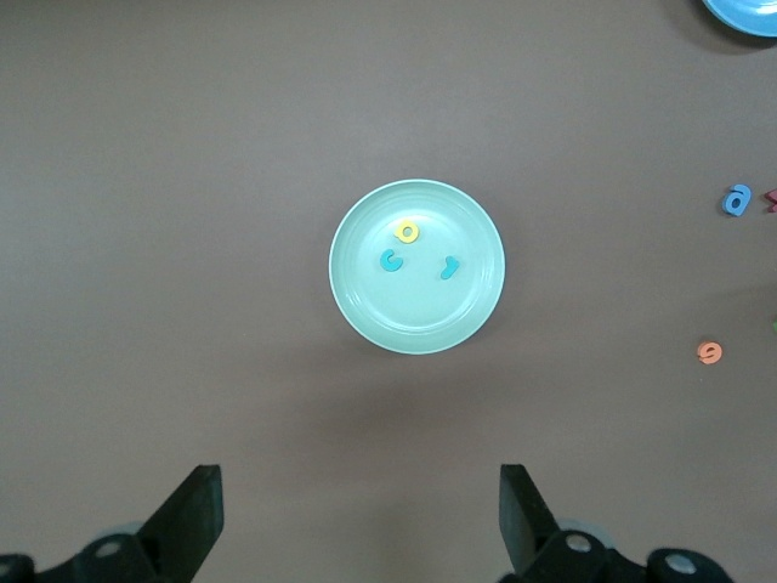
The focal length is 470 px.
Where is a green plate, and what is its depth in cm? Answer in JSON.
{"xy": [417, 255], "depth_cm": 54.5}
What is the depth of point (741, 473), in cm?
58.6
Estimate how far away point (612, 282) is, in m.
0.554
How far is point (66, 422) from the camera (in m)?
0.588
